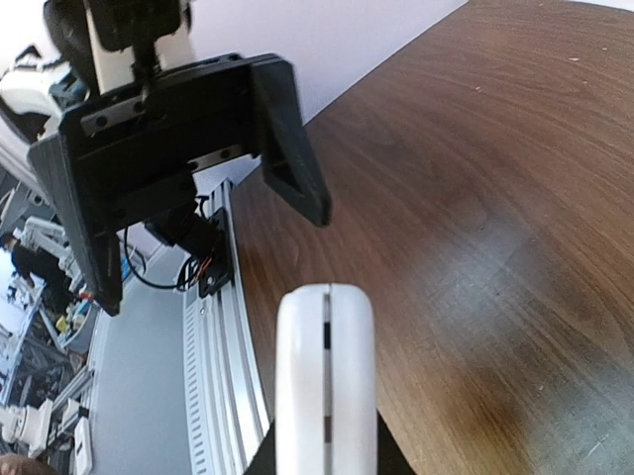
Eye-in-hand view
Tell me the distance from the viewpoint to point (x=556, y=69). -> 30.8 centimeters
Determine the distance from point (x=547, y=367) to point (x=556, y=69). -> 34.8 centimeters
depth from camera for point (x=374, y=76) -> 57.6 centimeters
